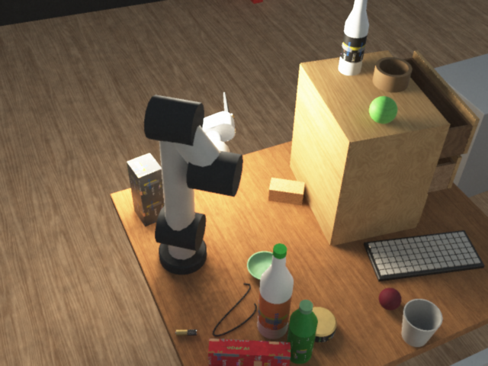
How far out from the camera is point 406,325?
1.436m

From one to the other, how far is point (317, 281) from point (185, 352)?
1.306 feet

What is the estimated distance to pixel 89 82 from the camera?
149.17 inches

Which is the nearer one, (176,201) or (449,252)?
(176,201)

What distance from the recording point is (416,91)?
1.583 metres

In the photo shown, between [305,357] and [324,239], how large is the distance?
395 millimetres

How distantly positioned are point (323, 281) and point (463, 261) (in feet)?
1.277

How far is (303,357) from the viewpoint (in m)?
1.413

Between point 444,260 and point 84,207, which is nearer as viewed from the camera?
point 444,260

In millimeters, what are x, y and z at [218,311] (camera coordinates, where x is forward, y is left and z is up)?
(1534, 65, -326)

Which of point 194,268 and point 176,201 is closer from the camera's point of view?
point 176,201

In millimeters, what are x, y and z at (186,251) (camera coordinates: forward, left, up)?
(1587, 151, -179)

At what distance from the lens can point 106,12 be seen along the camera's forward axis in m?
4.420

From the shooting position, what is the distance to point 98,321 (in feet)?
8.390

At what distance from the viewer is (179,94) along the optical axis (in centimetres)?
372.3

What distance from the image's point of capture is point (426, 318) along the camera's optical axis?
4.869 ft

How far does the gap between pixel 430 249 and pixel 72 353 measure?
1.526 m

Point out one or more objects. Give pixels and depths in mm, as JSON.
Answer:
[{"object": "bottle", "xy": [302, 332], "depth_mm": 1339}]
